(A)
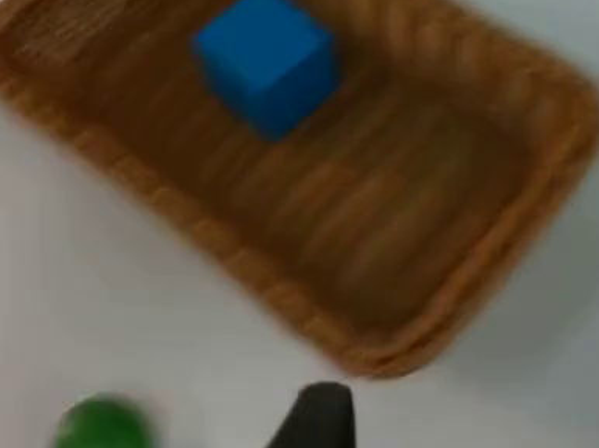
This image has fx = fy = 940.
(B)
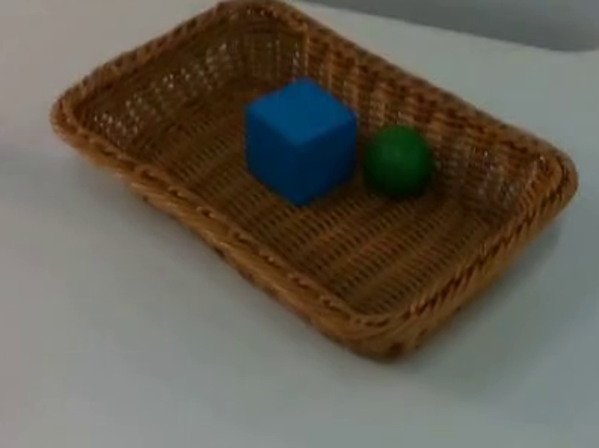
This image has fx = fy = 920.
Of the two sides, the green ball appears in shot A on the left.
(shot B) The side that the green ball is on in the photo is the right.
